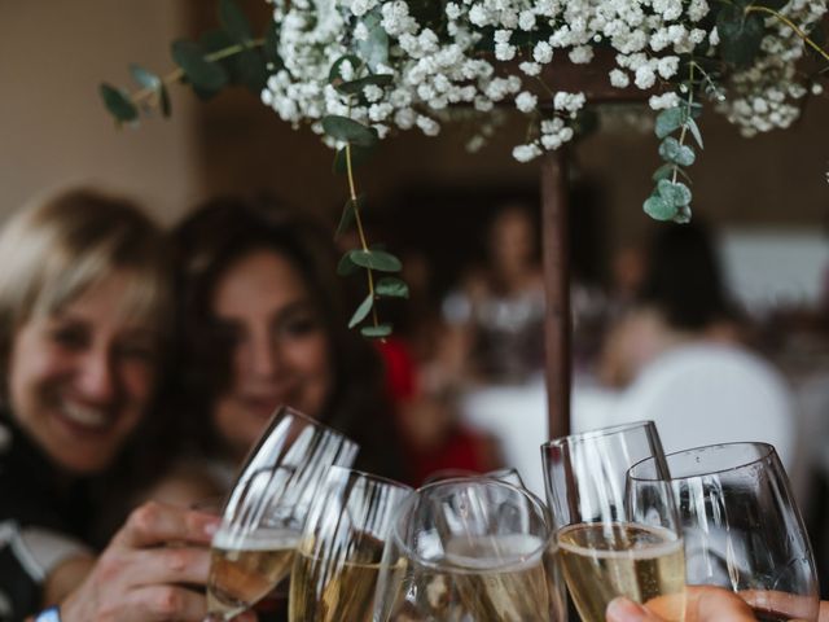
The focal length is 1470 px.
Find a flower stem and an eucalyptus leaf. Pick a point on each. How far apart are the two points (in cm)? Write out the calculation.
Flower stem: at (360, 227), depth ~ 106.9 cm
Eucalyptus leaf: at (738, 35), depth ~ 104.5 cm
Gap in the image plane ~ 30.2 cm
Depth gap = 106.9 - 104.5 = 2.4 cm
Distance = sqrt(gap in the image plane**2 + depth gap**2) = sqrt(30.2**2 + 2.4**2) = 30.3 cm
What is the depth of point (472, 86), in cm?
109.7
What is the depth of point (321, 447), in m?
1.154
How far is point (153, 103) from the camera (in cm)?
133.1
